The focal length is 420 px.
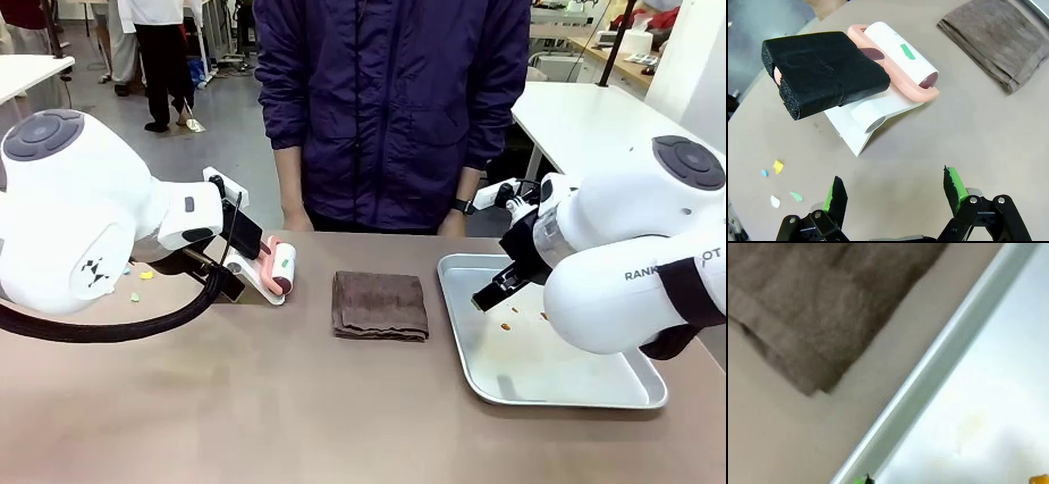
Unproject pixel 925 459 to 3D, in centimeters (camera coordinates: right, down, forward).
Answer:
(2.1, 5.5, 23.8)

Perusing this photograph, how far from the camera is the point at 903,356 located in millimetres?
248

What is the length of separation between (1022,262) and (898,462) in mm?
144

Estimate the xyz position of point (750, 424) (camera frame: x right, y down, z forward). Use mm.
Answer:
(-85, 38, 249)

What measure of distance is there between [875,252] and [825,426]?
10.9cm

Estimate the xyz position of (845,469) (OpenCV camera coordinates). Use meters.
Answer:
(-0.023, 0.056, 0.216)

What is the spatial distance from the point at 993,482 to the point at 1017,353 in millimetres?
78

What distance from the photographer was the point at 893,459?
0.785 ft

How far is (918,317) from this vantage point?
0.826 feet

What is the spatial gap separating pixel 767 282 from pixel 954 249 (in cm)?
11.8

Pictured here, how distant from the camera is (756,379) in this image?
25.3 cm

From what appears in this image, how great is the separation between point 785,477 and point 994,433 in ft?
0.416

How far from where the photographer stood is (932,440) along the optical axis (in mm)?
240

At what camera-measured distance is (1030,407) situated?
9.43 inches

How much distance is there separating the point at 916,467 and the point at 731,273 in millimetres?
165

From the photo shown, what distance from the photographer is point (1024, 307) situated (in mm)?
248

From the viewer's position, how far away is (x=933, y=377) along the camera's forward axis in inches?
9.20

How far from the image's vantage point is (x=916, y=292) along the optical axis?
0.834ft
